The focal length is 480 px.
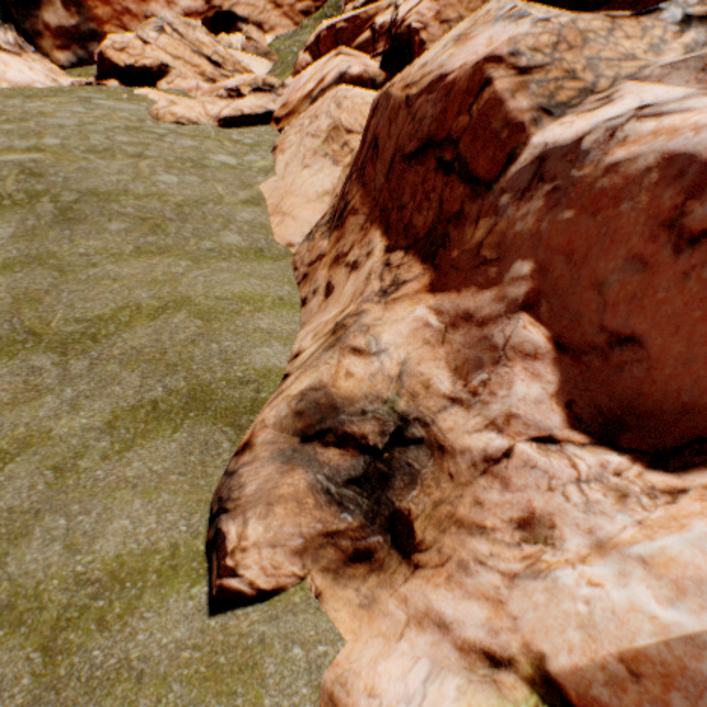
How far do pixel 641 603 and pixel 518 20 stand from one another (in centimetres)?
907

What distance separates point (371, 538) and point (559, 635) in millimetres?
2936

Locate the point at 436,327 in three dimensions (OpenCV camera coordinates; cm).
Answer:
(141, -42, 815)

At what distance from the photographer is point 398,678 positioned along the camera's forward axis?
5.44 meters

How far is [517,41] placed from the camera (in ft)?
26.6

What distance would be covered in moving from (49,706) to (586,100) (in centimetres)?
1115

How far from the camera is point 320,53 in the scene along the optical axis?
26508 mm

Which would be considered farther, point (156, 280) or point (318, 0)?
point (318, 0)

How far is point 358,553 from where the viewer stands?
7215 millimetres

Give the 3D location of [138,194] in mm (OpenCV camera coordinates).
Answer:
(-6828, -5032, 15620)

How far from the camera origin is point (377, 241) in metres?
10.0

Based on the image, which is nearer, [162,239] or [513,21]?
[513,21]

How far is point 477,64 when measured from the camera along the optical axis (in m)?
8.27

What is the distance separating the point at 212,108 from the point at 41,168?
1046 centimetres

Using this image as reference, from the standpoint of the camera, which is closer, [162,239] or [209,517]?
[209,517]

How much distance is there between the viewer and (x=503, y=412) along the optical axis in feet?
21.9

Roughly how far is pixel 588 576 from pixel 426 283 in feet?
17.1

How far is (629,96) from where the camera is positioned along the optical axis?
669 cm

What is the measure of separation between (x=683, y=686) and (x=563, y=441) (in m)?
2.67

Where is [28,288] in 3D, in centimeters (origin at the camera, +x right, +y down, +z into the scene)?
(-805, -159, 1212)

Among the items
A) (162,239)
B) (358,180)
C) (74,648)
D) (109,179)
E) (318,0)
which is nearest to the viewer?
(74,648)

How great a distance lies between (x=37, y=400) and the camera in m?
9.89

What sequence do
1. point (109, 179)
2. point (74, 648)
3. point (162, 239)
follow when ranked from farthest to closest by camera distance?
point (109, 179) → point (162, 239) → point (74, 648)
